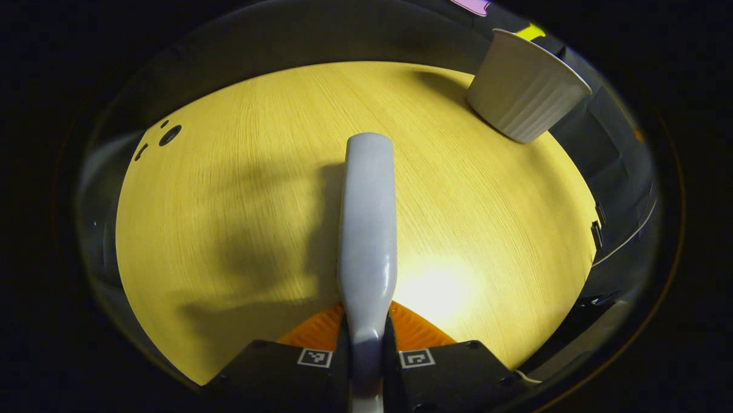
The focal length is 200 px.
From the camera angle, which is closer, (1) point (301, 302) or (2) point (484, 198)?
(1) point (301, 302)

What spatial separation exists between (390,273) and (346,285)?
0.084 feet

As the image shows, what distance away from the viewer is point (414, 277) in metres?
0.137

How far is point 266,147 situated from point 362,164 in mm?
112

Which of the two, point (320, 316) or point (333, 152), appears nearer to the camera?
point (320, 316)

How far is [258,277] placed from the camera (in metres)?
0.119

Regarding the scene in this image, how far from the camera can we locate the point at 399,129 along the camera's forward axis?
7.84 inches

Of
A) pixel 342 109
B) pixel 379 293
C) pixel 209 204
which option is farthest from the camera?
pixel 342 109

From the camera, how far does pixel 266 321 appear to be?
106mm

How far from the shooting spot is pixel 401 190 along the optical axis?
167mm

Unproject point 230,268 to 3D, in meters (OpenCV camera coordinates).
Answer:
(-0.107, 0.054, 0.116)

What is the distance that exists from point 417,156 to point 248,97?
250 mm

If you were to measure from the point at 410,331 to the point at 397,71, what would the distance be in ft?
1.381

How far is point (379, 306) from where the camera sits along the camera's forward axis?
94 mm

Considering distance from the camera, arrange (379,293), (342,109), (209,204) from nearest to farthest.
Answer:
(379,293) → (209,204) → (342,109)

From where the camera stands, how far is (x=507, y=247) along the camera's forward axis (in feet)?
0.525

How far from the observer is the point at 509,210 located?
182 millimetres

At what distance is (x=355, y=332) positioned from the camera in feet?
0.283

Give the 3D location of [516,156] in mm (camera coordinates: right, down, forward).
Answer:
(245, -97, 236)

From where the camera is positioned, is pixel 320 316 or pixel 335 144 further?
pixel 335 144

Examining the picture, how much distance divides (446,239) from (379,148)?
10.1 cm

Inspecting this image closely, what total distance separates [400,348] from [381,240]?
2.70 inches

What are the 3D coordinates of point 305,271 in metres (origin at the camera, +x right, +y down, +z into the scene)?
(-0.044, 0.053, 0.128)
